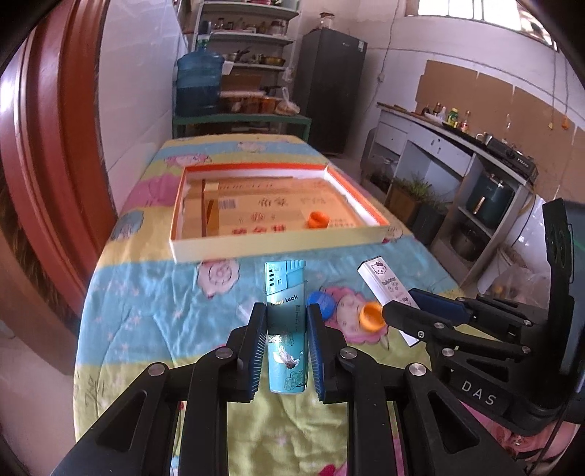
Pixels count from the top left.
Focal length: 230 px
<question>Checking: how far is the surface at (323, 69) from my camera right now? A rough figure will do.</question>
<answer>~170 cm</answer>
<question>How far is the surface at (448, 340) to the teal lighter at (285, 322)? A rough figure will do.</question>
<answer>~9 cm</answer>
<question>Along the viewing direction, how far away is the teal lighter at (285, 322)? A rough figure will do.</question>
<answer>~12 cm</answer>
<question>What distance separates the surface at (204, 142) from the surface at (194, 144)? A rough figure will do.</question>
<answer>~4 cm</answer>
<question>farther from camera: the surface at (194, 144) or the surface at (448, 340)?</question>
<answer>the surface at (194, 144)</answer>
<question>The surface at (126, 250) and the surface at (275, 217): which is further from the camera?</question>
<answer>the surface at (275, 217)</answer>
